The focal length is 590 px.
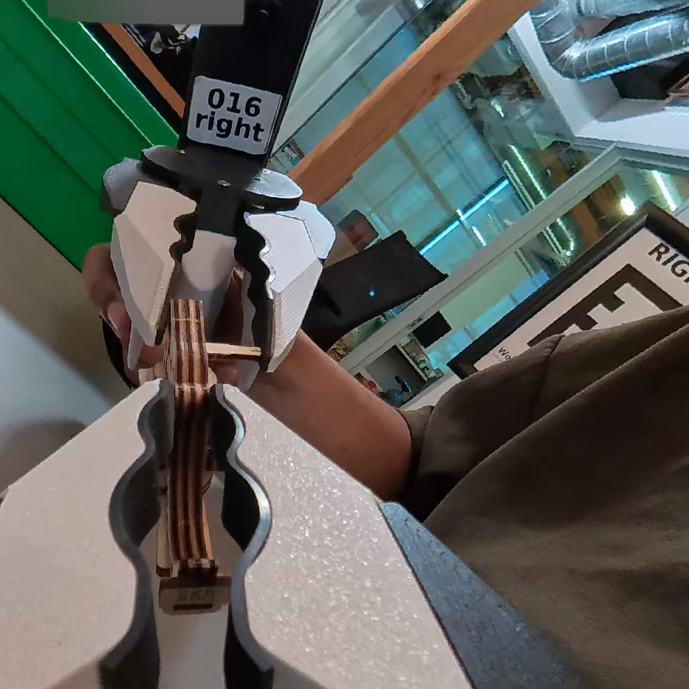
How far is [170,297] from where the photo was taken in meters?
0.173

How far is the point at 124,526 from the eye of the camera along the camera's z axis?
0.084m

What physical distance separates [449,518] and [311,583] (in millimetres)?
296

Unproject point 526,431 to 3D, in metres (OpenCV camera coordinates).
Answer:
(0.098, 0.053, 0.370)

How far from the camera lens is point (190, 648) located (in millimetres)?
233

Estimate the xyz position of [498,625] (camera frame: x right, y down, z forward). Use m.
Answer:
(0.019, 0.036, 0.077)

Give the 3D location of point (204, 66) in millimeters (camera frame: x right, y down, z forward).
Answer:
(-63, -117, 269)

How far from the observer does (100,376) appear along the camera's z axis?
33.8 centimetres

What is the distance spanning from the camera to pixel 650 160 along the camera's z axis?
387.3 centimetres

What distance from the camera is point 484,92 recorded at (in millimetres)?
5824

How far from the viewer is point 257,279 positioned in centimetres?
21.0

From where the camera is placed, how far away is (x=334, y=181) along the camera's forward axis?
2.935 metres

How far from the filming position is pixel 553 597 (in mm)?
284
